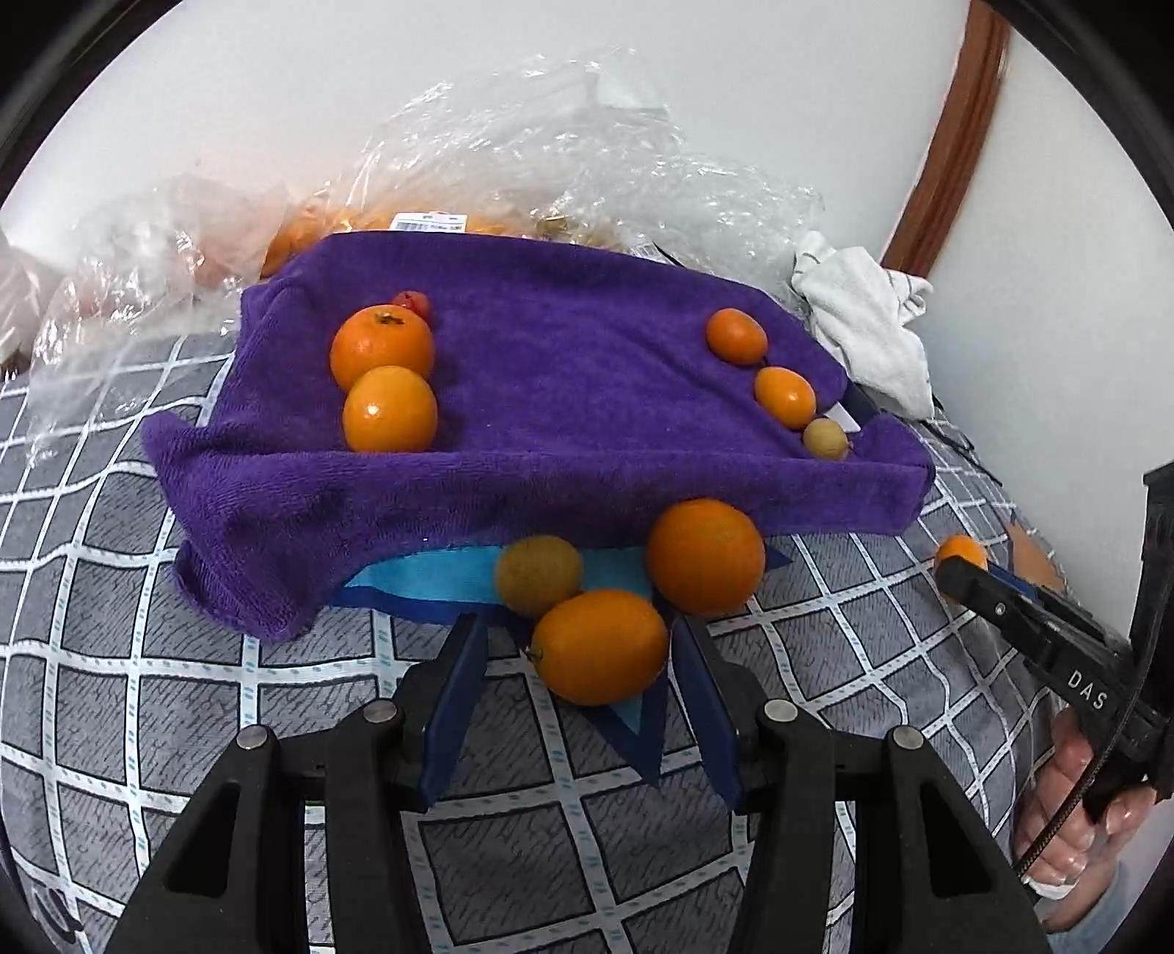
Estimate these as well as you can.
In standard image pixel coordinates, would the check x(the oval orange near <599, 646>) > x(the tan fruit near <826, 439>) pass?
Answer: No.
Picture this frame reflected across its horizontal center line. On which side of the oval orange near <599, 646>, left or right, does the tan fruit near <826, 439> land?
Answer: Right.
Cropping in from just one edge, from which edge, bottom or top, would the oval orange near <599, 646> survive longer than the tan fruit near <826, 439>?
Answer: Top.
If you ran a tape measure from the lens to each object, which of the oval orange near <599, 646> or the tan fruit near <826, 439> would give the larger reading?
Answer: The tan fruit.
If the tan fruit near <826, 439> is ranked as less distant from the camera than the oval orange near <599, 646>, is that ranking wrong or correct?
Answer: Wrong.
